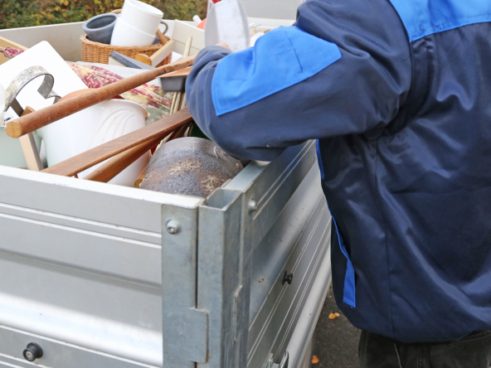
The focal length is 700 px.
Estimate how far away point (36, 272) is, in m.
0.959
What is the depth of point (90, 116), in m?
1.210
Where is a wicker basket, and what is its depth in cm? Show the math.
Pixel: (106, 50)
Edges: (82, 51), (171, 54)
Apparent size = sqrt((171 - 82)^2 + (54 - 51)^2) = 89 px
True size: about 24.1 cm
Distance = focal length * true size / apparent size = 700 * 24.1 / 89 = 189.6 cm
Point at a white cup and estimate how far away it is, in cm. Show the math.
Pixel: (130, 35)
Edges: (113, 31), (153, 41)
Apparent size = sqrt((153 - 113)^2 + (41 - 31)^2) = 41 px
True size: about 11.4 cm
Distance = focal length * true size / apparent size = 700 * 11.4 / 41 = 194.6 cm
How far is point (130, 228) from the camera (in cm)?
88.2
